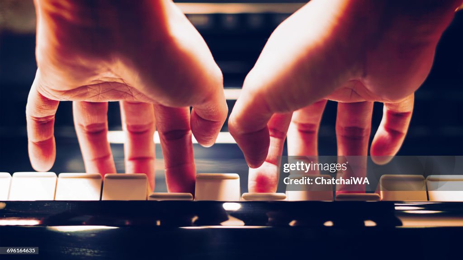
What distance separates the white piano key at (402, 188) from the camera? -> approx. 18.8 cm
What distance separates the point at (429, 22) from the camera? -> approx. 15.9 cm
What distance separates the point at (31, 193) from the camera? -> approx. 19.2 cm
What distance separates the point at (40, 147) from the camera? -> approx. 24.8 cm
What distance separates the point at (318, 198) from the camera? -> approx. 18.5 cm
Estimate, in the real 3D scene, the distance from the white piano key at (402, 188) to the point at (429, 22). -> approx. 7.9 cm
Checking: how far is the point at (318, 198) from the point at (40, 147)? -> approx. 17.9 cm
